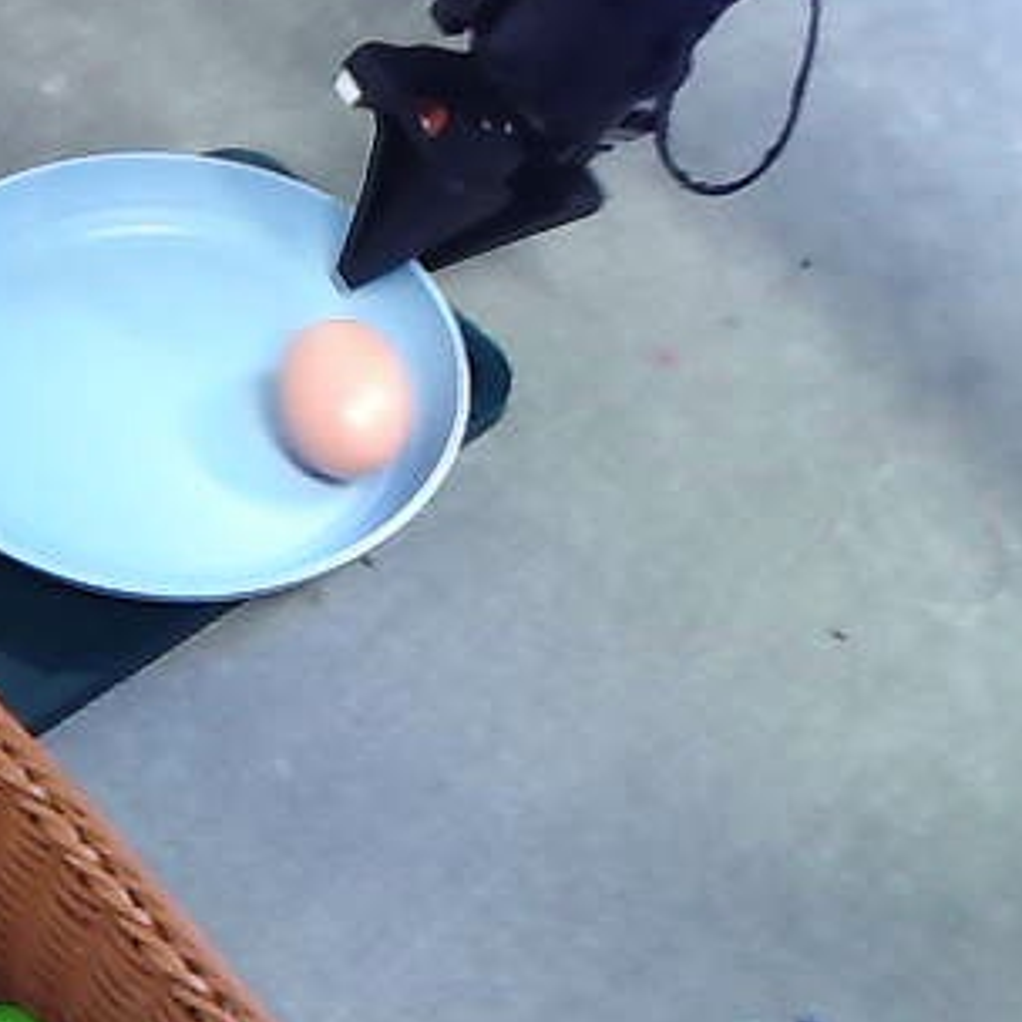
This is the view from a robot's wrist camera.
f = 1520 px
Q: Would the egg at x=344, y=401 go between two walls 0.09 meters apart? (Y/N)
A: Y
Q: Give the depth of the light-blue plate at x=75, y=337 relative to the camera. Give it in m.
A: About 0.553 meters
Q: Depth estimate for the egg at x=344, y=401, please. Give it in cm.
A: About 51.9 centimeters
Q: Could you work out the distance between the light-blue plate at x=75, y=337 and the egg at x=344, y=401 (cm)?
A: About 10.8 centimeters
